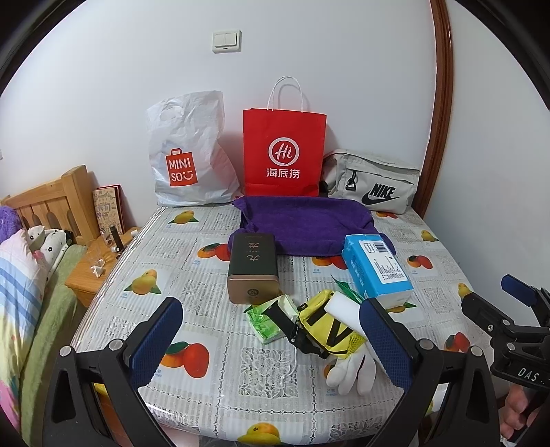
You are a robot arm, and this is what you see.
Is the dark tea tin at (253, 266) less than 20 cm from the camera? No.
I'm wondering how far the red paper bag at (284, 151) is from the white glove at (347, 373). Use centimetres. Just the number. 53.8
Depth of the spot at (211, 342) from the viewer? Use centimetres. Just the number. 27.8
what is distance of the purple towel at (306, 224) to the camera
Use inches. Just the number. 21.3
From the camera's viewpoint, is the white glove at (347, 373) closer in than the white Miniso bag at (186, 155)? Yes.
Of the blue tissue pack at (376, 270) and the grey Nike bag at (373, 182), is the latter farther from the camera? Yes.
